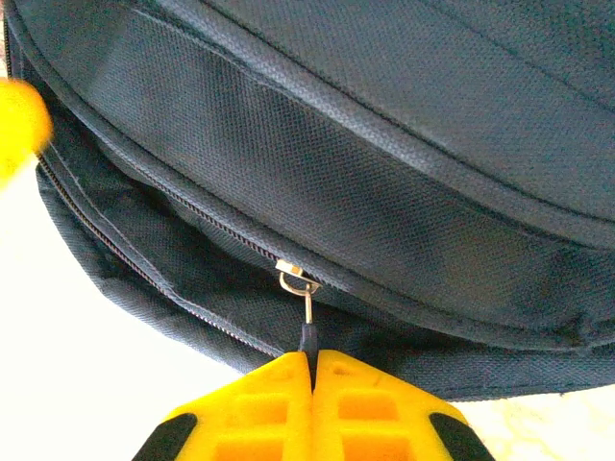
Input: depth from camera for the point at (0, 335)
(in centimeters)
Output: About 23.6 centimeters
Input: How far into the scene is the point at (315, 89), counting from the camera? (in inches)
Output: About 3.0 inches
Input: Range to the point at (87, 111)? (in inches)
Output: About 3.9 inches
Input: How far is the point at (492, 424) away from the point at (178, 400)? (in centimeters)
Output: About 16.3 centimeters
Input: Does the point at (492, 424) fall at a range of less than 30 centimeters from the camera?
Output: Yes
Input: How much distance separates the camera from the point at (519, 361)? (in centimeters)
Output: About 9.3 centimeters
